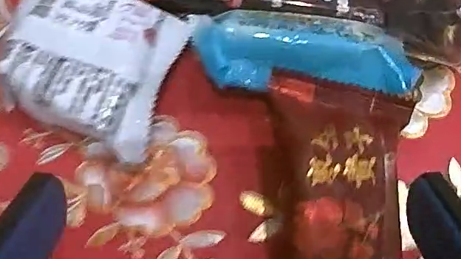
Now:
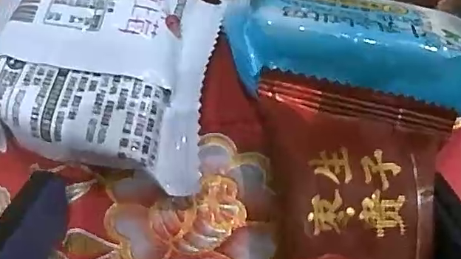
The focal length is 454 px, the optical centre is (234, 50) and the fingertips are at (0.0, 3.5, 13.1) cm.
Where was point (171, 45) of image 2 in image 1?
[145, 51]
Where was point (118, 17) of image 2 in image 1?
[109, 25]
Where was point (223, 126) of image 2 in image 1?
[173, 111]
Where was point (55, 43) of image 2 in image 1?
[60, 37]
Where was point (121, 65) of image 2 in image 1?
[105, 61]
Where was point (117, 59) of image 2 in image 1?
[103, 56]
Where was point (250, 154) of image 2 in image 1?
[191, 132]
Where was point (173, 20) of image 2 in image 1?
[150, 32]
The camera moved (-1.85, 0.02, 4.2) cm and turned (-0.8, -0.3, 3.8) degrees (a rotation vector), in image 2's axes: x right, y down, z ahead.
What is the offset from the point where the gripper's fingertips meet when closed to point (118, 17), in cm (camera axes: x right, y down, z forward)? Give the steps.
Same point in image 1: (109, 25)
Lens distortion: too large to triangulate
Depth ≈ 12.4 cm
Right of the camera = (x - centre x) × depth / focal length = (118 - 234) × 12.4 / 454 = -3.2 cm
Down from the camera = (y - centre y) × depth / focal length = (17 - 50) × 12.4 / 454 = -0.9 cm
From the fingertips = (right, down, depth) - fingertips = (-3.2, -0.9, 12.4) - (0.0, 3.5, 13.1) = (-3.2, -4.4, -0.7) cm
If I closed now, would that point be between the fingertips? no
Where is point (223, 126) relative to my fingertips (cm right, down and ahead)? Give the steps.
Same point in image 1: (173, 111)
Lens distortion: small
With the camera's turn undone = (173, 111) rotated by (0.8, 0.3, -3.8) degrees = (179, 108)
Disparity in x = 179 - 223 = -44 px
Pixels from centre = 179 - 234 = -55 px
Depth = (focal length × move right - pixels from centre × move ahead) / disparity = (454 × (-1.85) - (-55) × 4.2) / (-44) = (-839.9 - (-231)) / (-44) = -608.9 / (-44) = 13.8 cm
Right of the camera = (x - centre x) × depth / focal length = (223 - 234) × 13.8 / 454 = -0.3 cm
Down from the camera = (y - centre y) × depth / focal length = (126 - 50) × 13.8 / 454 = 2.3 cm
From the fingertips = (right, down, depth) - fingertips = (-0.3, 2.3, 13.8) - (0.0, 3.5, 13.1) = (-0.3, -1.2, 0.7) cm
If I closed now, would that point be between the fingertips? maybe
